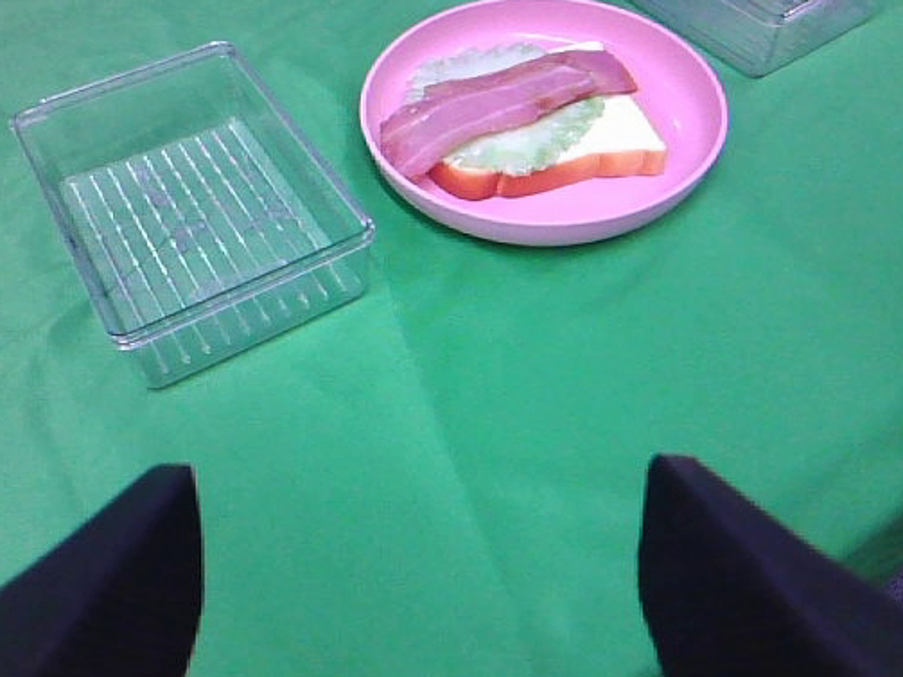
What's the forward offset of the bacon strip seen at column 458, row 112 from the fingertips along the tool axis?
Roughly 16.2 inches
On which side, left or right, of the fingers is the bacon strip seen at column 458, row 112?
Right
